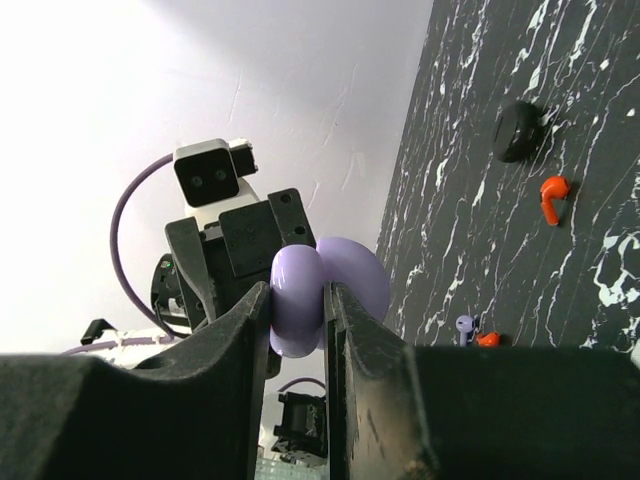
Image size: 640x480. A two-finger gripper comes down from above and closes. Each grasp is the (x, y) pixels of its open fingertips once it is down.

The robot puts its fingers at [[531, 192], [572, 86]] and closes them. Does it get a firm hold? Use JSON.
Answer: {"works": false, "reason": "misses"}

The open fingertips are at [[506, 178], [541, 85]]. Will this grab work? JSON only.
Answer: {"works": true}

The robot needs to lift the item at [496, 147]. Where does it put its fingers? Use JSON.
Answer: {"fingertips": [[508, 175], [540, 89]]}

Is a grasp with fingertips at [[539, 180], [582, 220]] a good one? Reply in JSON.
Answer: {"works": true}

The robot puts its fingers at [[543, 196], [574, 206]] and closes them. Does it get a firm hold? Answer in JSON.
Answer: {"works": true}

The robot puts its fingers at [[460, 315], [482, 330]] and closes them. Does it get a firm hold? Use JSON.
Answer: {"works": true}

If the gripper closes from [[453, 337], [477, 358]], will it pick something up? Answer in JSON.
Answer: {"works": false, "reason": "slips"}

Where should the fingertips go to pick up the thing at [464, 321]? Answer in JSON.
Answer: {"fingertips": [[457, 315], [486, 325]]}

